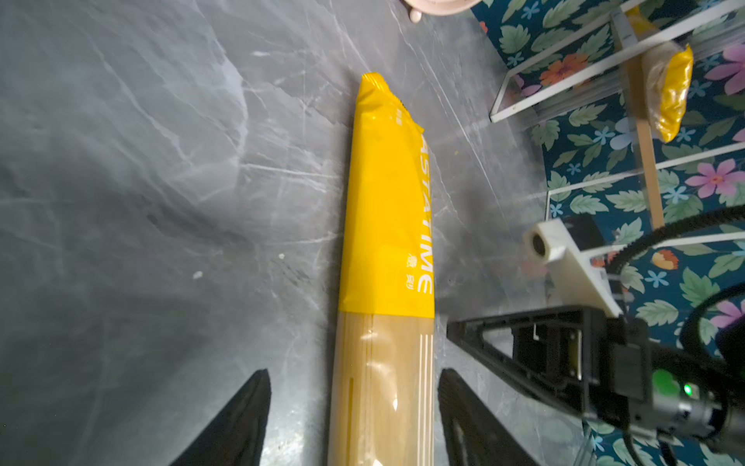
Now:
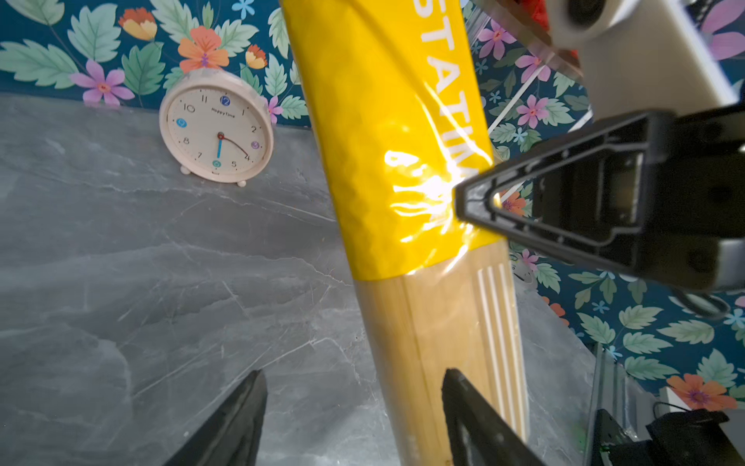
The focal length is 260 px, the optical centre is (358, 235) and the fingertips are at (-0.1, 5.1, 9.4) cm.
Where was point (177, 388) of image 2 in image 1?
[288, 194]
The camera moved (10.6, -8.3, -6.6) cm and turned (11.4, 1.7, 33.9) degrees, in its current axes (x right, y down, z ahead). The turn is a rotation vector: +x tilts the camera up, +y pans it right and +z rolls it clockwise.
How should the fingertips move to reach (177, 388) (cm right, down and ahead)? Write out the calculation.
In image 1: (288, 194)
Lens distortion: small
Corrected for the turn = (288, 194) rotated by (-11.4, -1.7, -33.9) degrees = (284, 292)
Parallax in x = 284 - 177 = 107 px
Pixels from centre = 284 - 358 = -74 px
Depth = (focal length * move right - pixels from centre * move ahead) / parallax = (260 * 10.6 - (-74) * (-6.6)) / 107 = (2756 - 488.4) / 107 = 2267.6 / 107 = 21.2 cm
Right of the camera: about -14.8 cm
Down from the camera: about 11.6 cm
From the fingertips = (right, down, depth) - fingertips = (-14.8, 11.6, 21.2) - (-0.1, 5.1, 9.4) = (-14.7, 6.5, 11.8) cm
If I closed now, would that point be between the fingertips? no
